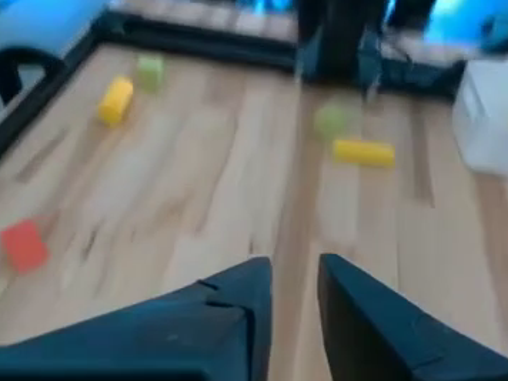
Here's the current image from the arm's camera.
- Is the red block at (20, 239) within a radius of 11 inches around the gripper fingertips?
- no
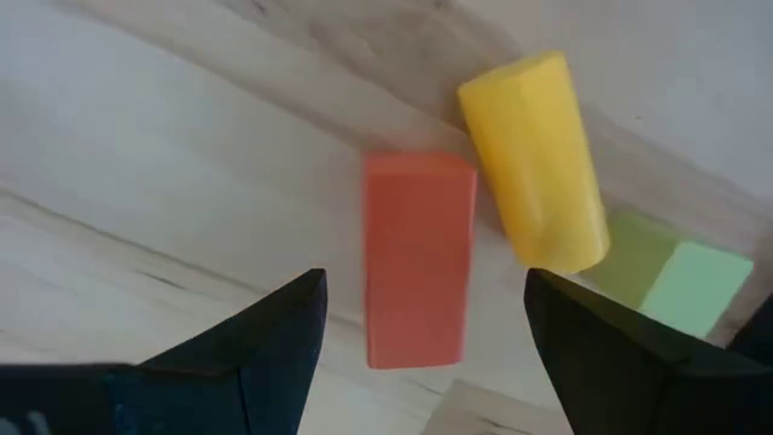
- Is the green cube at (674, 278) within a radius of 5.7 inches around the gripper fingertips?
- yes
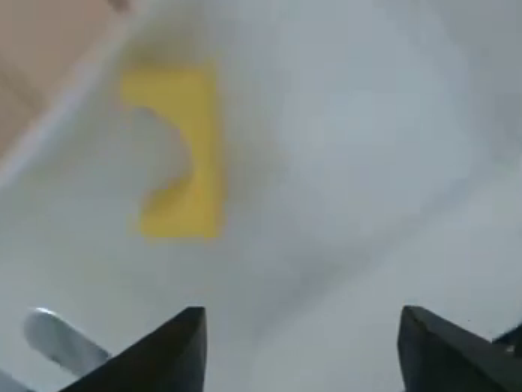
- Is the yellow arch block at (173, 92) within a radius of 10 inches around the gripper fingertips?
- yes
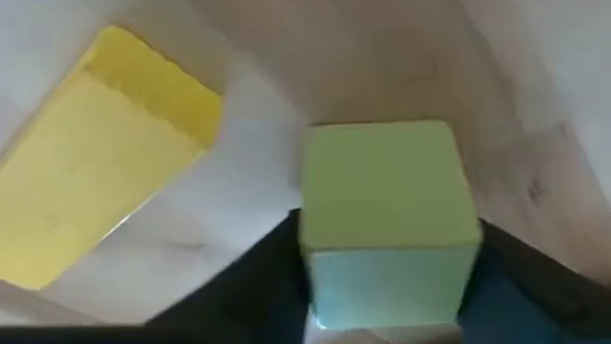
- Is the light green cube at (391, 238) within a radius of 0.8 inches around the gripper fingertips?
- no
